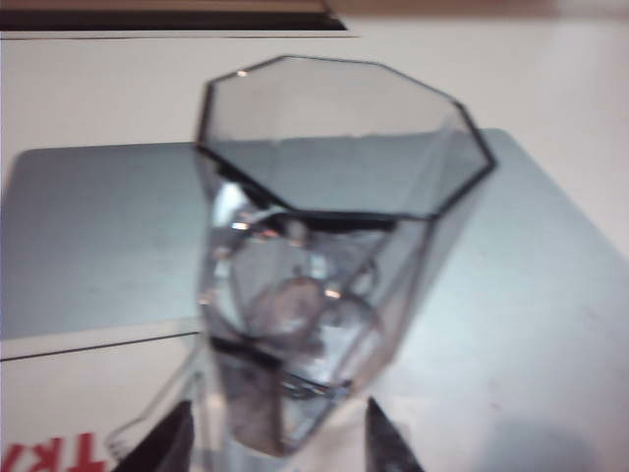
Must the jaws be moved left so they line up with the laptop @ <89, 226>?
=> yes
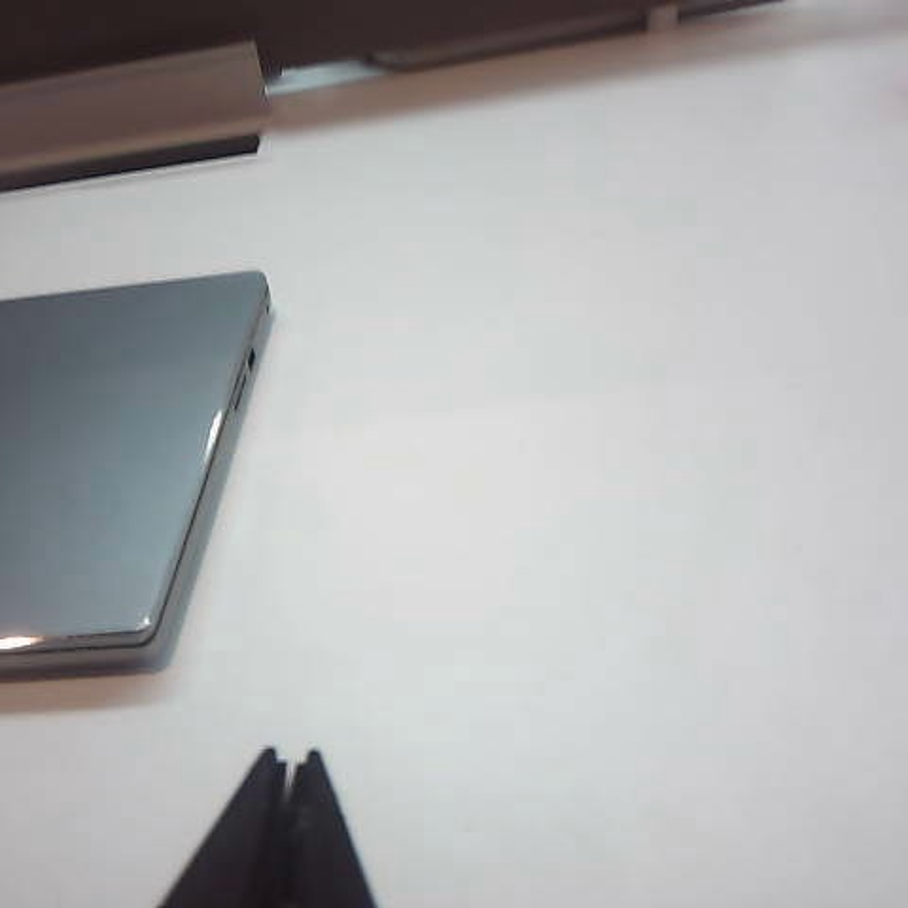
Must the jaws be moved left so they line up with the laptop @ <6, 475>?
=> yes
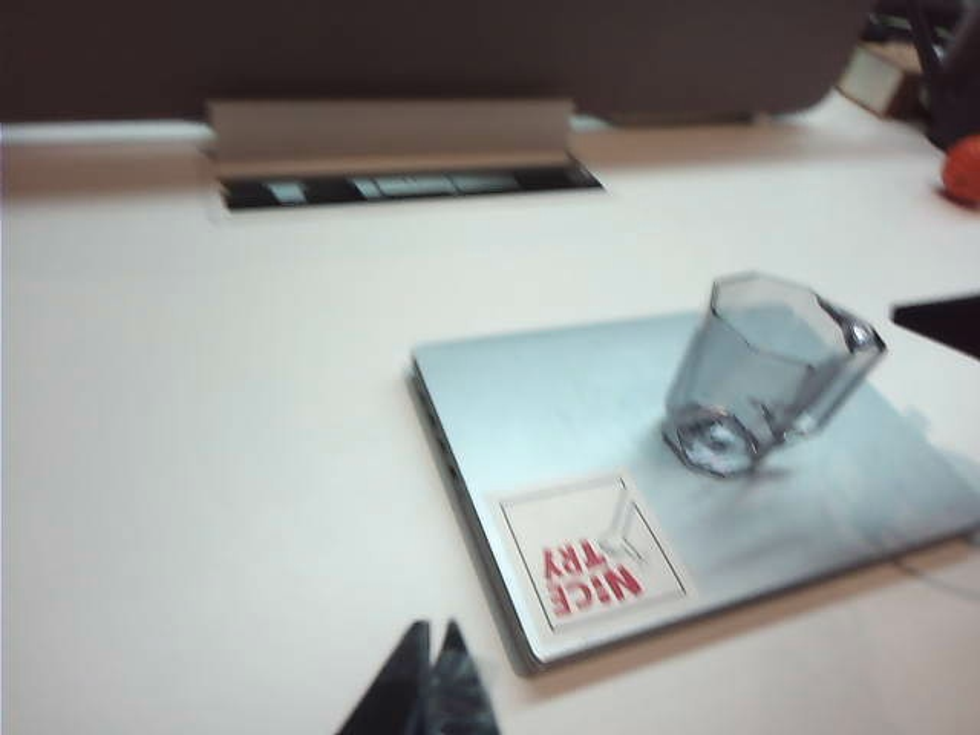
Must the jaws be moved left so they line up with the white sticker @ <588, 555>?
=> no
